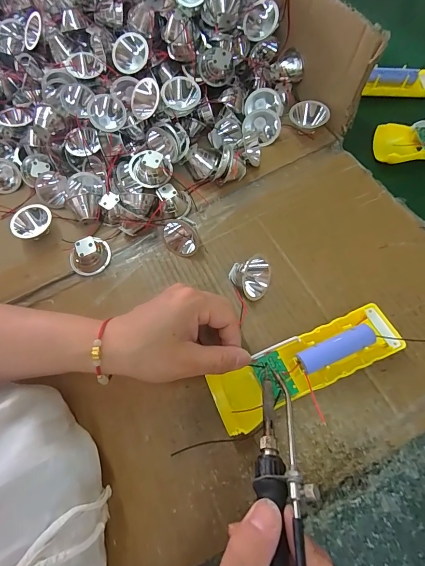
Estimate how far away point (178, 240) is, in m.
0.333
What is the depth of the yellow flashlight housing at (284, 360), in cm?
27.1
